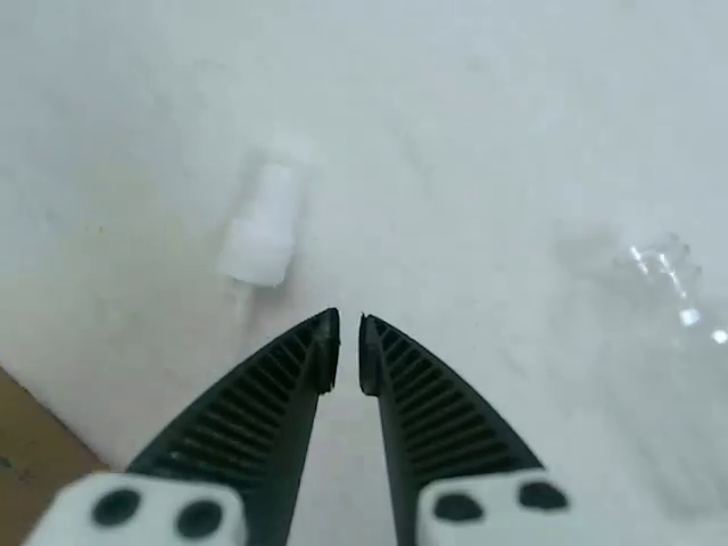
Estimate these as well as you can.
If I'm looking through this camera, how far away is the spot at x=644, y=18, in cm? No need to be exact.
16cm

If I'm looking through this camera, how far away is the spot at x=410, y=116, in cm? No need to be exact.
17cm

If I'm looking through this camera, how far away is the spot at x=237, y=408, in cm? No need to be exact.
10cm

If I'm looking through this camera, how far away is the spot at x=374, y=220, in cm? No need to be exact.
18cm

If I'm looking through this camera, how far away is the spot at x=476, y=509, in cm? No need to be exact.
7cm

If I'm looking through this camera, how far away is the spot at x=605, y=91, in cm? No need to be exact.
16cm

